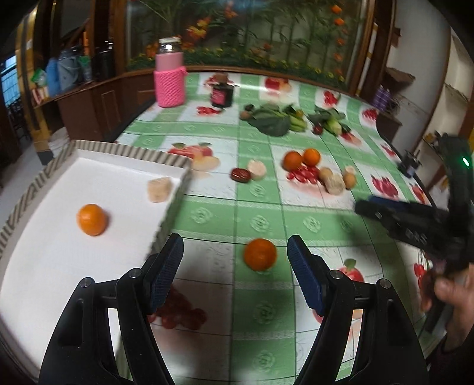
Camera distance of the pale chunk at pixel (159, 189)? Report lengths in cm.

19.9 cm.

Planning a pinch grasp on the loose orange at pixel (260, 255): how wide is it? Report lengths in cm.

3.1 cm.

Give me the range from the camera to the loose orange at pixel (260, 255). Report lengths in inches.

6.1 in.

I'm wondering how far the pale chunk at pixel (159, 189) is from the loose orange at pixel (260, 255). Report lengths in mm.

132 mm.

